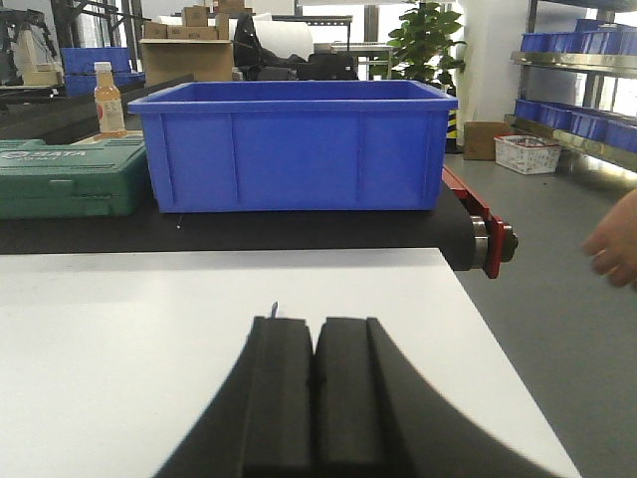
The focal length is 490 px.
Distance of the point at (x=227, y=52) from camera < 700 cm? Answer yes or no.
Yes.
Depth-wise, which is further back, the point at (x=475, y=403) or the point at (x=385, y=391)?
The point at (x=475, y=403).
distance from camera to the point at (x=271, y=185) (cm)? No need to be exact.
76 cm.
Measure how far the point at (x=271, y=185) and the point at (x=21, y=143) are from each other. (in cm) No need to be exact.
52 cm.
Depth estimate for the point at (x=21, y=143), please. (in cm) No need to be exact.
93 cm.
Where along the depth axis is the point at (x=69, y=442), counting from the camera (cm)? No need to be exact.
39 cm.
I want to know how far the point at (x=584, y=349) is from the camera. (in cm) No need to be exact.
173 cm.
